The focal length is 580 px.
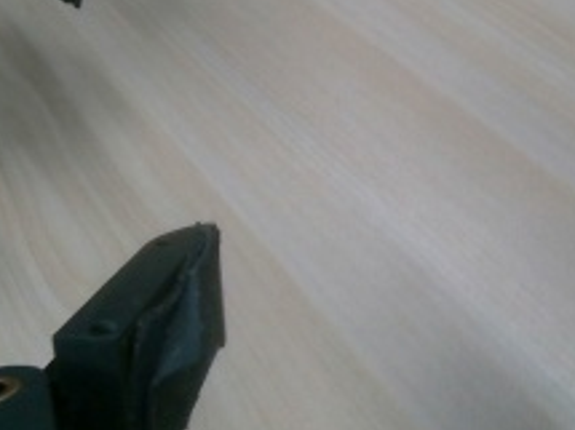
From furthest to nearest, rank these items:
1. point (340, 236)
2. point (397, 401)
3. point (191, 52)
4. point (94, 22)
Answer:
point (94, 22) > point (191, 52) > point (340, 236) > point (397, 401)

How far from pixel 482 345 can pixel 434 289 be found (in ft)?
0.069

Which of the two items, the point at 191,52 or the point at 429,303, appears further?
the point at 191,52

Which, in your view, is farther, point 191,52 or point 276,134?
point 191,52

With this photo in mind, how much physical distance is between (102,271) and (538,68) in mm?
162

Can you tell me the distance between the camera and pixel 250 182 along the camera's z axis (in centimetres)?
20.1

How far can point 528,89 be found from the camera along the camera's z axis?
189 millimetres

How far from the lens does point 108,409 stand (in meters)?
0.068

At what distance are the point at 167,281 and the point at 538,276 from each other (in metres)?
0.114

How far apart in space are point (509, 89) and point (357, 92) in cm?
5.4

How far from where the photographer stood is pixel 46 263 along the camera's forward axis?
0.207 m

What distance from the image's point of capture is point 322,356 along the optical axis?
0.162m

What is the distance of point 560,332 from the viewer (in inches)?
5.73

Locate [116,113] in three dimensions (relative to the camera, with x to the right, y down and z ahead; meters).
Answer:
(-0.065, -0.040, 0.237)

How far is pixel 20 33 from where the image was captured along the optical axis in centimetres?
28.2

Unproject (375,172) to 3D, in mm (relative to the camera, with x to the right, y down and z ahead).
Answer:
(29, -14, 189)

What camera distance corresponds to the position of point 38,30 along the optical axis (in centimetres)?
28.0

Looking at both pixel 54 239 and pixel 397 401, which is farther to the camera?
pixel 54 239

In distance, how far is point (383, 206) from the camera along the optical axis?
0.593 feet

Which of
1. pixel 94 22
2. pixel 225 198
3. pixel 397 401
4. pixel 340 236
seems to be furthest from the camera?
pixel 94 22

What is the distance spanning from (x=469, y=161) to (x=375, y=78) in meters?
0.051

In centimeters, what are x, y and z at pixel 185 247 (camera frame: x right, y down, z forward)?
(-1.5, 0.5, 9.3)

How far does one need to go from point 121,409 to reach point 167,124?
0.557ft
